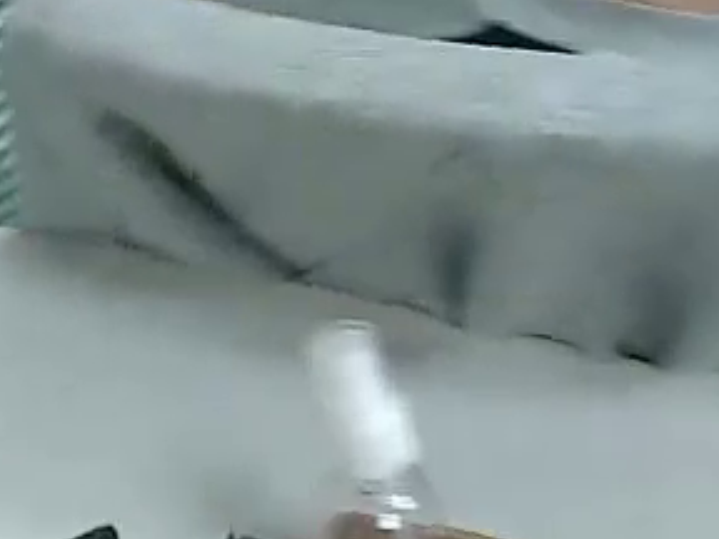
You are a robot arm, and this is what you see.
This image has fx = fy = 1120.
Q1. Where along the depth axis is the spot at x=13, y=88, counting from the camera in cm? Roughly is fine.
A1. Looking through the camera, the spot at x=13, y=88 is about 46 cm away.

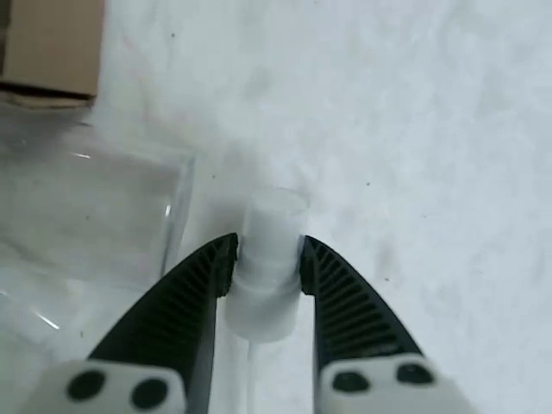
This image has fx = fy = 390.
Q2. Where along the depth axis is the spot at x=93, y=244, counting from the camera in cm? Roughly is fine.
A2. Looking through the camera, the spot at x=93, y=244 is about 14 cm away.

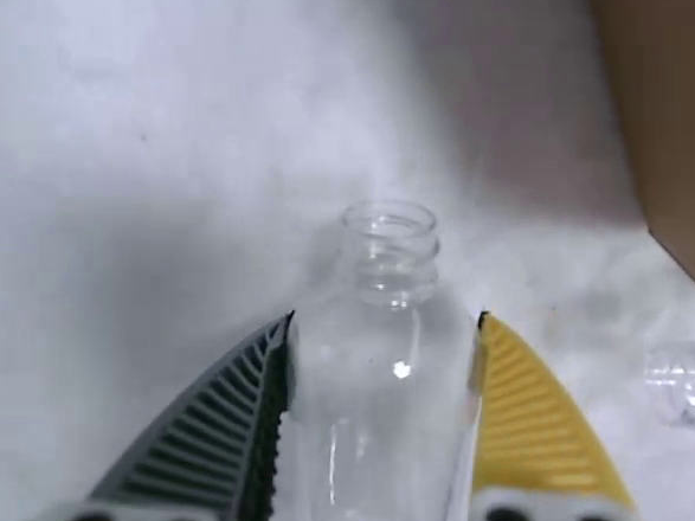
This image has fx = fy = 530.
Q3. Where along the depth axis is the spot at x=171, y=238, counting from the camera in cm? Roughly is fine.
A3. Looking through the camera, the spot at x=171, y=238 is about 12 cm away.

